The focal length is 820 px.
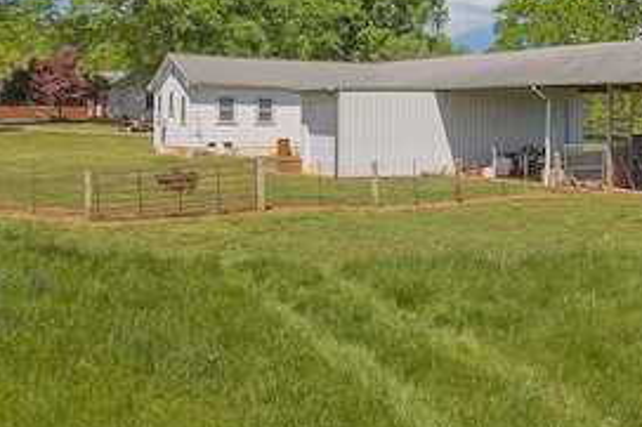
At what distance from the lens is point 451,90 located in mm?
27213

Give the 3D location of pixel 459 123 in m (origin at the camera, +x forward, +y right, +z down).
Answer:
(27.94, 4.75, -3.08)

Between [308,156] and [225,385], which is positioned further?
[308,156]

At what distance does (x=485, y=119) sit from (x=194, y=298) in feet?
68.0

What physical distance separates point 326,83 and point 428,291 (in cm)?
2370

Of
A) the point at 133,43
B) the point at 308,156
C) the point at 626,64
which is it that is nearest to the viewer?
the point at 626,64

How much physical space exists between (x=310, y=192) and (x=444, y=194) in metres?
3.63

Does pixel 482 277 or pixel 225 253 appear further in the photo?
pixel 225 253

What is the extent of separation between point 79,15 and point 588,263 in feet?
143

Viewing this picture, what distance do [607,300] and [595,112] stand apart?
39791 mm

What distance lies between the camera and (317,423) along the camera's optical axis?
5998 mm

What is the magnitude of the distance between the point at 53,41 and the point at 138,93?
13.1 meters

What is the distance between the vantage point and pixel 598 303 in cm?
846

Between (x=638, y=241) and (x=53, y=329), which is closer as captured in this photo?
(x=53, y=329)

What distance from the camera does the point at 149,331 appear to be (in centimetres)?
798

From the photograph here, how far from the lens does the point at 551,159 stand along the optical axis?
24.6m

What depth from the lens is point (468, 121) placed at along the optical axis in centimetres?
2804

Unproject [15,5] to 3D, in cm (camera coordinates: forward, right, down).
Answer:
(5263, -1784, -1257)

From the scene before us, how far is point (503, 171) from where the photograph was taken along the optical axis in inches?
1084

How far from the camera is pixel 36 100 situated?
75.5 m

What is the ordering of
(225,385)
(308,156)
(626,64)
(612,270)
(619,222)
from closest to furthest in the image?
(225,385) < (612,270) < (619,222) < (626,64) < (308,156)

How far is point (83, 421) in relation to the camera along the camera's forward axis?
6.15 meters

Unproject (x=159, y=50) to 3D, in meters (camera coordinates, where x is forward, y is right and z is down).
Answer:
(50.71, -9.31, -9.73)
